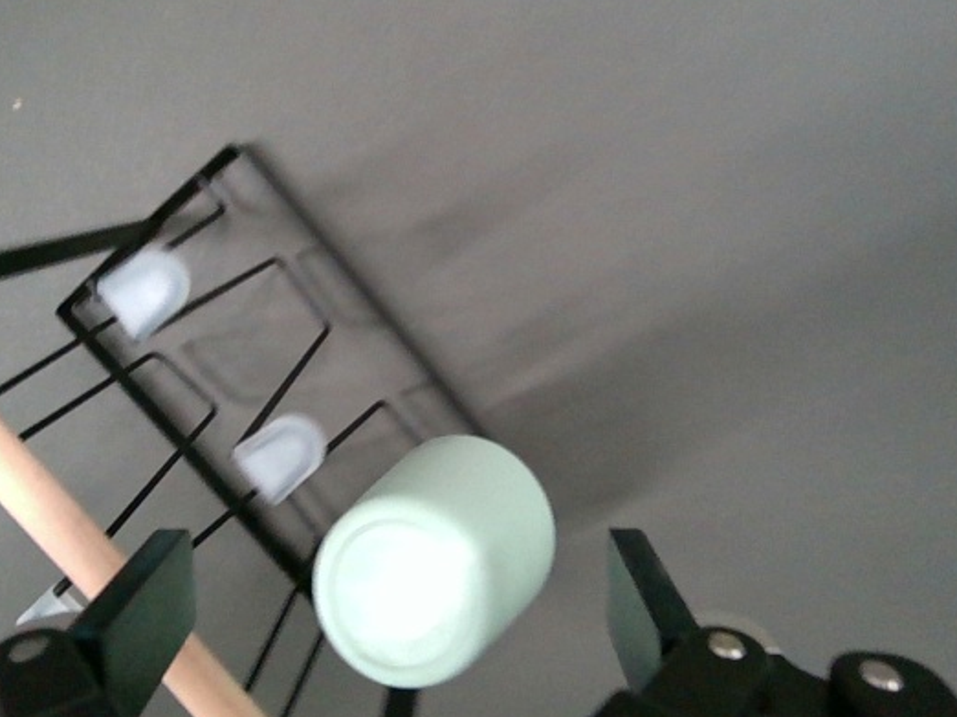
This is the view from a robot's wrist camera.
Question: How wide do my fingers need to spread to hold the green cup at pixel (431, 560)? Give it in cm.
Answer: About 6.3 cm

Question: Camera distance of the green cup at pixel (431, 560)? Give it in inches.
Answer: About 8.3 in

